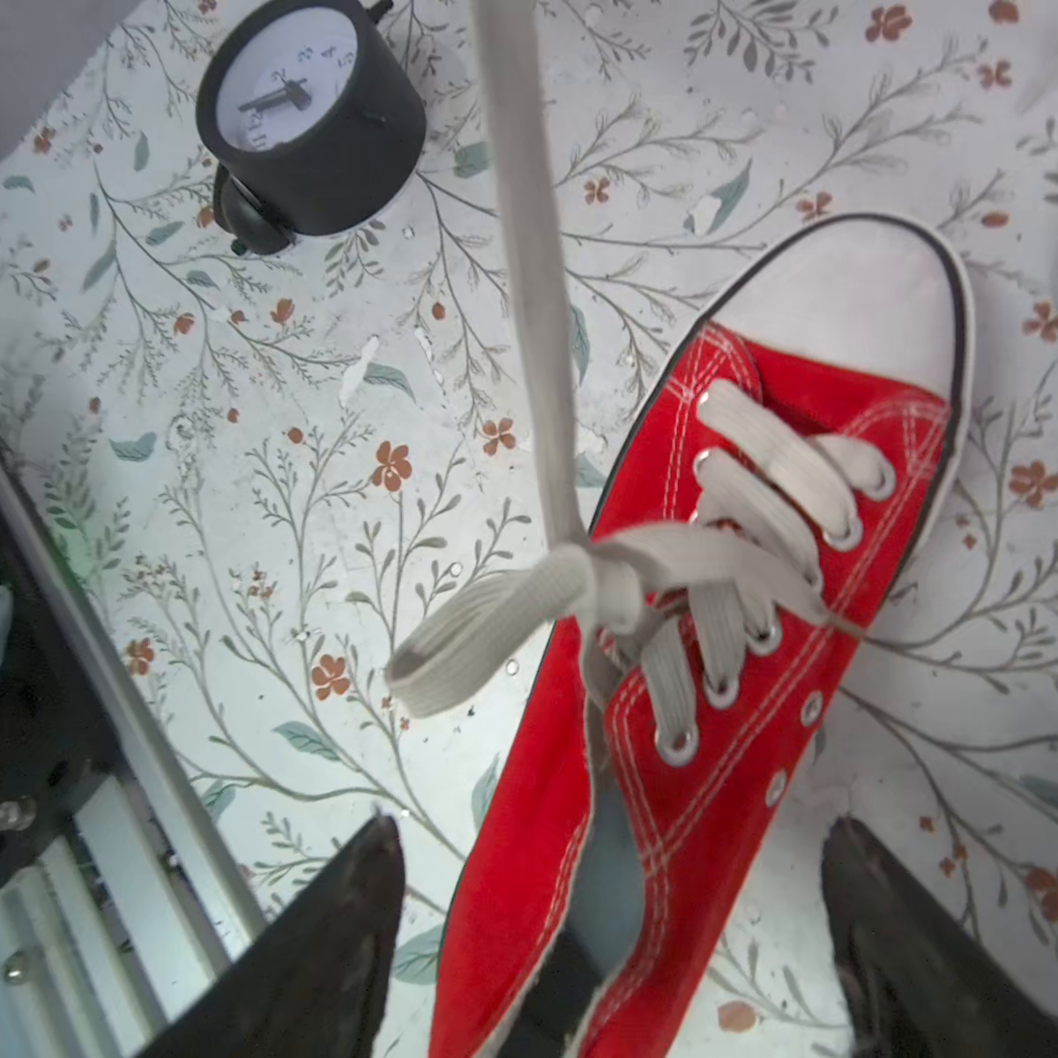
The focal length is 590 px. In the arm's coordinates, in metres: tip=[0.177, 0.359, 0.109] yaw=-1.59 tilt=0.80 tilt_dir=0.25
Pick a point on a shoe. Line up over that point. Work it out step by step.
Shoe: at (777, 487)
Spot straight below the gripper: (652, 828)
Offset right in the picture ≈ 0.030 m
Offset up in the picture ≈ 0.073 m
Picture right, in the arm's axes = (cos(yaw), sin(yaw)) = (cos(-1.59), sin(-1.59)) = (-0.019, -1.000)
Picture up, in the arm's axes = (-sin(yaw), cos(yaw)) = (1.000, -0.019)
Move = offset right × picture right + offset up × picture up = 0.030 × (-0.019, -1.000) + 0.073 × (1.000, -0.019) = (0.072, -0.031) m
New position = tip + move = (0.177, 0.359) + (0.072, -0.031) = (0.249, 0.328) m
Distance to move = √(0.072² + (-0.031)²) = 0.078 m
Lined up before moving (within 0.02 m)? 0.078 ≥ 0.02, so no
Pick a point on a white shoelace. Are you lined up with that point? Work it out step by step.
White shoelace: at (748, 575)
Spot straight below the gripper: (652, 828)
Offset right in the picture ≈ 0.022 m
Offset up in the picture ≈ 0.047 m
Picture right, in the arm's axes = (cos(yaw), sin(yaw)) = (cos(-1.59), sin(-1.59)) = (-0.019, -1.000)
Picture up, in the arm's axes = (-sin(yaw), cos(yaw)) = (1.000, -0.019)
Move = offset right × picture right + offset up × picture up = 0.022 × (-0.019, -1.000) + 0.047 × (1.000, -0.019) = (0.047, -0.023) m
New position = tip + move = (0.177, 0.359) + (0.047, -0.023) = (0.224, 0.336) m
Distance to move = √(0.047² + (-0.023)²) = 0.052 m
Lined up (within 0.02 m)? 0.052 ≥ 0.02, so no
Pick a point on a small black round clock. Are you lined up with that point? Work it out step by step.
Small black round clock: at (313, 119)
Spot straight below the gripper: (652, 828)
Offset right in the picture ≈ -0.140 m
Offset up in the picture ≈ 0.232 m
Picture right, in the arm's axes = (cos(yaw), sin(yaw)) = (cos(-1.59), sin(-1.59)) = (-0.019, -1.000)
Picture up, in the arm's axes = (-sin(yaw), cos(yaw)) = (1.000, -0.019)
Move = offset right × picture right + offset up × picture up = -0.140 × (-0.019, -1.000) + 0.232 × (1.000, -0.019) = (0.235, 0.136) m
New position = tip + move = (0.177, 0.359) + (0.235, 0.136) = (0.412, 0.495) m
Distance to move = √(0.235² + 0.136²) = 0.272 m
Lined up (within 0.02 m)? 0.272 ≥ 0.02, so no
